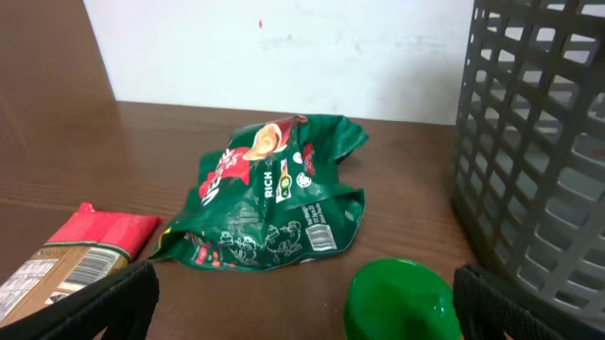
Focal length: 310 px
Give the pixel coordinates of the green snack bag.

(269,204)

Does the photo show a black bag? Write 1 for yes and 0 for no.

0

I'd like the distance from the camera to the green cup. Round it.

Approx. 18 cm.

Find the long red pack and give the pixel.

(77,255)

